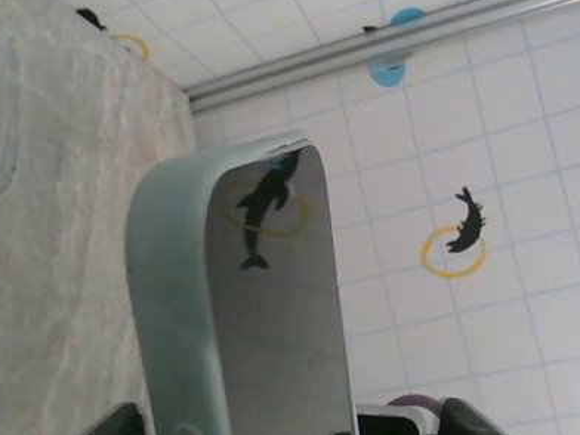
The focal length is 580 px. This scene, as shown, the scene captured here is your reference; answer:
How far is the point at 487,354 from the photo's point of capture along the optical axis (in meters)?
0.72

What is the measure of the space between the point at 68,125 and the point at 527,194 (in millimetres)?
545

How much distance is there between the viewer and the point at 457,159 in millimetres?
758

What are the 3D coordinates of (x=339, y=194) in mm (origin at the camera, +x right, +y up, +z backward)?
(67, 31, -791)

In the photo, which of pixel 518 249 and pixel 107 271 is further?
pixel 518 249

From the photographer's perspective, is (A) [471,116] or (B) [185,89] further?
(B) [185,89]

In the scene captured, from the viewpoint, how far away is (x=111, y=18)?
61.5 centimetres

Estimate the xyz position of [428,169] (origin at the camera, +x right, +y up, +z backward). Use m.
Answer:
(0.182, 0.063, -0.766)

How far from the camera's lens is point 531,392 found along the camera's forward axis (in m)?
0.71

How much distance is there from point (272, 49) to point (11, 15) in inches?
14.94

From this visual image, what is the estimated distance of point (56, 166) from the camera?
0.46 meters

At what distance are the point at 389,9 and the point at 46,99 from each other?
44.2 cm

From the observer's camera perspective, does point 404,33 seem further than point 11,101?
Yes

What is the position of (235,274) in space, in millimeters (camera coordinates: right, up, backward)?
(-8, -9, -87)

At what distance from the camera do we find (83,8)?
1.921 ft

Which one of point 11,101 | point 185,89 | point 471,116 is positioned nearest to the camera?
point 11,101

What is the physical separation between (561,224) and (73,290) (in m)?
0.58

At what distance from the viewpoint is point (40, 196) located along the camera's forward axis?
432 millimetres

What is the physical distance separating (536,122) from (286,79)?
1.083ft

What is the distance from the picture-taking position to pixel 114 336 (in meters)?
0.48

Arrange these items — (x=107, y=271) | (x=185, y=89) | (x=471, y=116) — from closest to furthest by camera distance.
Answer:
(x=107, y=271) → (x=471, y=116) → (x=185, y=89)

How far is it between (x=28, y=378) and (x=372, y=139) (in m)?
0.54

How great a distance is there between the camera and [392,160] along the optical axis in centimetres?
77.8
